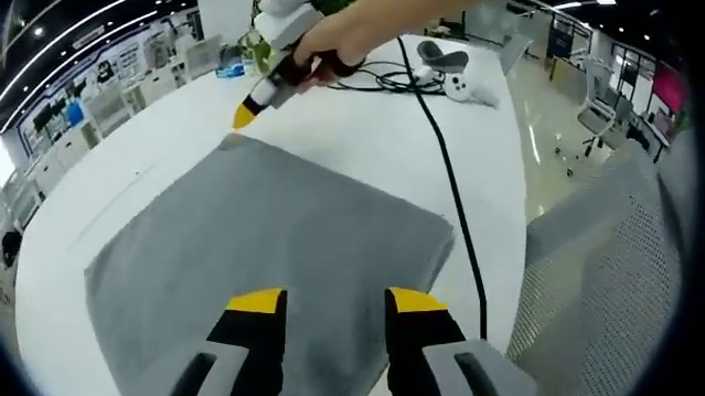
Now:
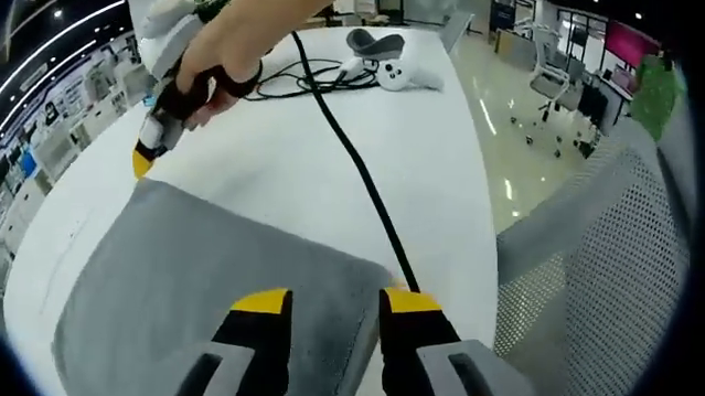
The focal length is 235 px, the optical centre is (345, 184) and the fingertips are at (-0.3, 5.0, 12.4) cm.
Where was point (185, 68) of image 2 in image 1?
[304, 47]
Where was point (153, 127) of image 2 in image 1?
[269, 87]
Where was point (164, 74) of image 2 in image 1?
[283, 48]
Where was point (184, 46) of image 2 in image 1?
[305, 29]
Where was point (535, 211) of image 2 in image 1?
[555, 208]
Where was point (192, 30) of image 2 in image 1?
[312, 18]
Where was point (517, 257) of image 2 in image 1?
[541, 244]
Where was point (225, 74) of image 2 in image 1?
[337, 57]
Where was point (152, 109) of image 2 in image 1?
[267, 74]
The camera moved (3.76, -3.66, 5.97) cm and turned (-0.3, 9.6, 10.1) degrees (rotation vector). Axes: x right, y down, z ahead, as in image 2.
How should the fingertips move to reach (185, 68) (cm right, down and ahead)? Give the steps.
Match in image 1: (304, 47)
Lens distortion: too large to triangulate
Estimated depth: about 14.7 cm
Right of the camera: about -13.6 cm
Down from the camera: about -9.9 cm
From the fingertips = (right, down, depth) - fingertips = (-13.6, -9.9, 14.7) - (-0.3, 5.0, 12.4) = (-13.3, -14.9, 2.3) cm
Between the fingers? no
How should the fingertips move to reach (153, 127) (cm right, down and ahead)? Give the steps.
Match in image 1: (269, 87)
Lens distortion: too large to triangulate
Estimated depth: about 16.1 cm
Right of the camera: about -18.1 cm
Down from the camera: about -5.4 cm
From the fingertips = (right, down, depth) - fingertips = (-18.1, -5.4, 16.1) - (-0.3, 5.0, 12.4) = (-17.8, -10.4, 3.7) cm
Between the fingers? no
